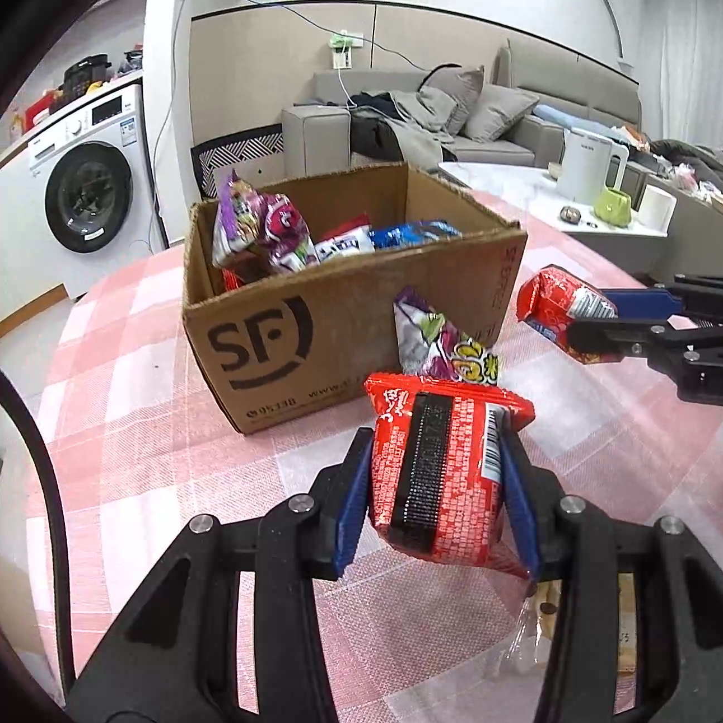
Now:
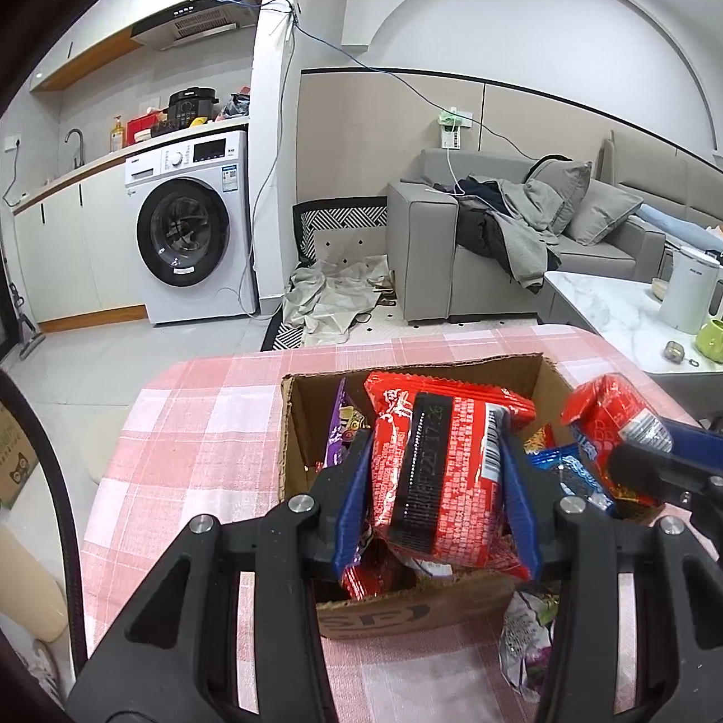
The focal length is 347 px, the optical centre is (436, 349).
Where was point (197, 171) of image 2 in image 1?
[97, 133]
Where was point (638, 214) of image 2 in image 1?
[536, 114]
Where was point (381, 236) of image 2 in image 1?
[279, 163]
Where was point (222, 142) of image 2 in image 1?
[118, 100]
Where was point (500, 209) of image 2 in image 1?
[393, 115]
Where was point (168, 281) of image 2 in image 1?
[80, 250]
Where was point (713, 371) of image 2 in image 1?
[613, 232]
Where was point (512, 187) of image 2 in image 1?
[404, 96]
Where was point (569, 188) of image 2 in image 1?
[463, 91]
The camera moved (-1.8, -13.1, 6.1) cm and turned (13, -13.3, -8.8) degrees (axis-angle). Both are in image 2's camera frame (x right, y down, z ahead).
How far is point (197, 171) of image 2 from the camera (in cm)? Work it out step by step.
In image 1: (97, 133)
Lens distortion: too large to triangulate
Depth by eye ≈ 136.8 cm
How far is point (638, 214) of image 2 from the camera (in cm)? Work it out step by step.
In image 1: (536, 114)
Lens distortion: too large to triangulate
Depth by eye ≈ 236.4 cm
